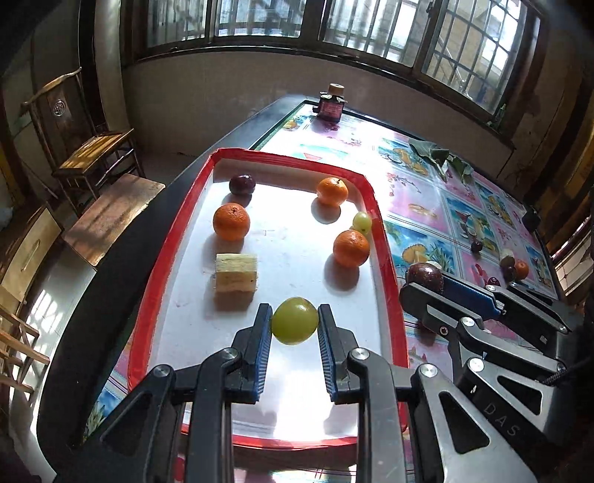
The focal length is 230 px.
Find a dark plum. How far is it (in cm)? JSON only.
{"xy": [241, 184], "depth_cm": 24.3}
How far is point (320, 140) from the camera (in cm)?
39.6
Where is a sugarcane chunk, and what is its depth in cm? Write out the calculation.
Position in the image: (236, 278)
Endpoints: (215, 273), (257, 273)
Span in the image = 257 − 215 = 42 px
Actual span ≈ 3.3 cm
Depth = focal length × actual span ÷ span in the image = 230 × 3.3 ÷ 42 = 18.1 cm
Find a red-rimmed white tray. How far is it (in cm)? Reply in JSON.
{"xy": [185, 297], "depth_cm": 18.0}
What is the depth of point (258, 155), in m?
0.272
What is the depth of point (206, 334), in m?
0.166
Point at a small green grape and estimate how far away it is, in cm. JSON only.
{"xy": [362, 220], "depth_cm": 24.8}
